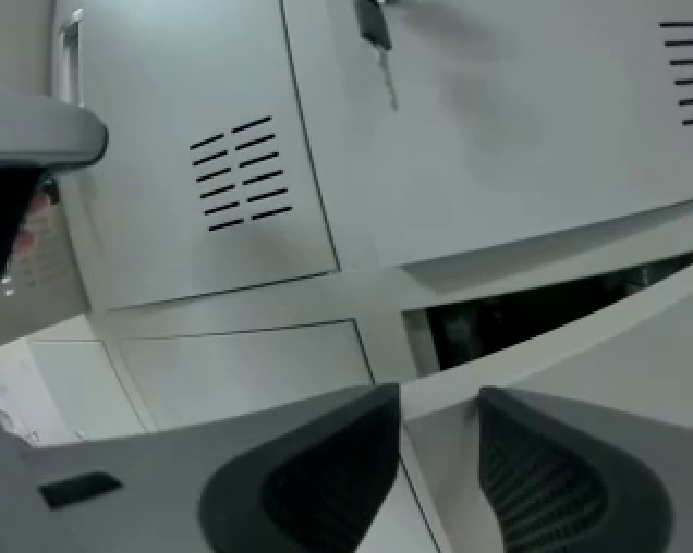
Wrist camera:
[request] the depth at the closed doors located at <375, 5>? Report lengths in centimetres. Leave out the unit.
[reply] 10.4
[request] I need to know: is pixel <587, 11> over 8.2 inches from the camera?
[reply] no
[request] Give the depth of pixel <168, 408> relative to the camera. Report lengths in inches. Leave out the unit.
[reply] 11.9
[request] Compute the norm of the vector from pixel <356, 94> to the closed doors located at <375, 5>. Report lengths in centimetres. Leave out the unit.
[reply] 4.7
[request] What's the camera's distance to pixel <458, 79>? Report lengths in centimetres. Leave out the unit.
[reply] 12.9
